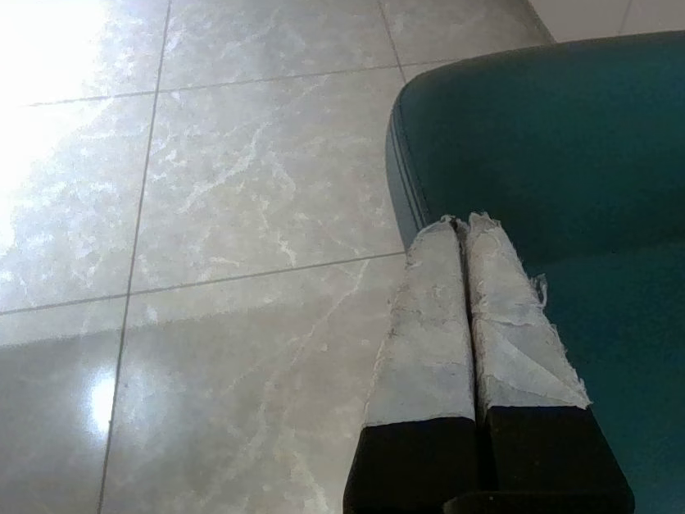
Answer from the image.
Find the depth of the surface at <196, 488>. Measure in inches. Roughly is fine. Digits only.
31
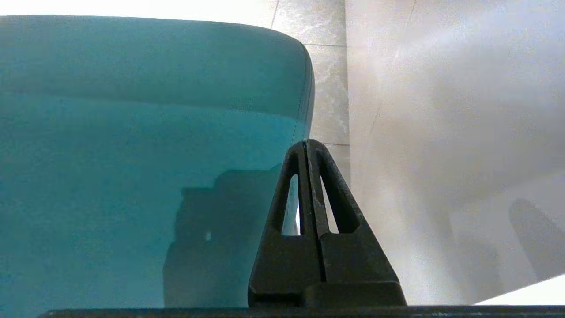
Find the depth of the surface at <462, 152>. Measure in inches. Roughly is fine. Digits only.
9
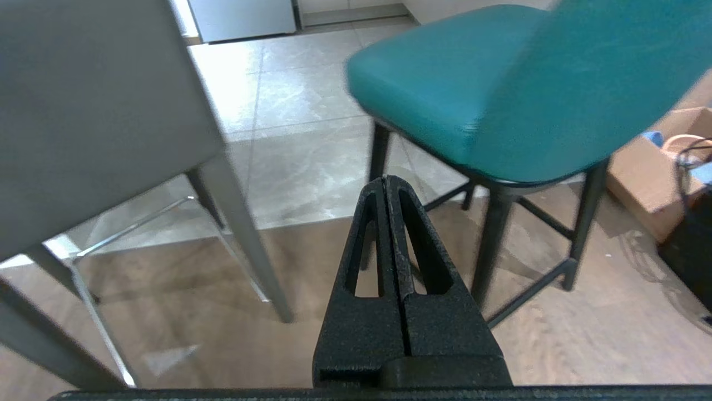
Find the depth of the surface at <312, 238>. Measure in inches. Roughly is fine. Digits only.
44
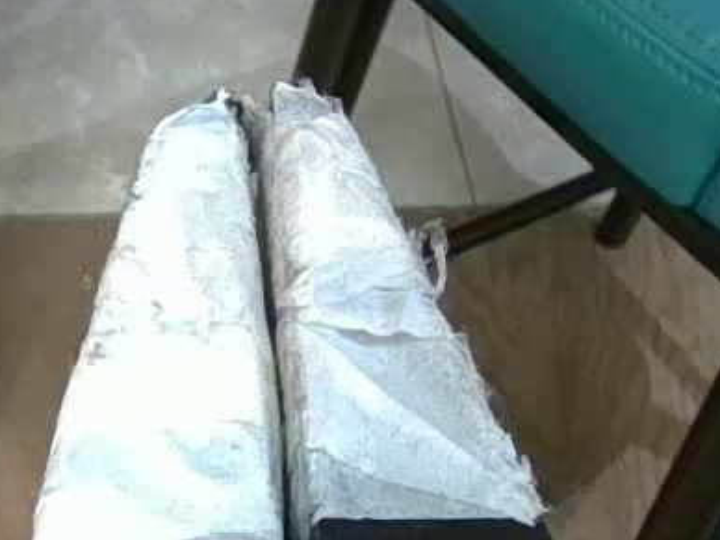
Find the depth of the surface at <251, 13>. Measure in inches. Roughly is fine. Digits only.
51
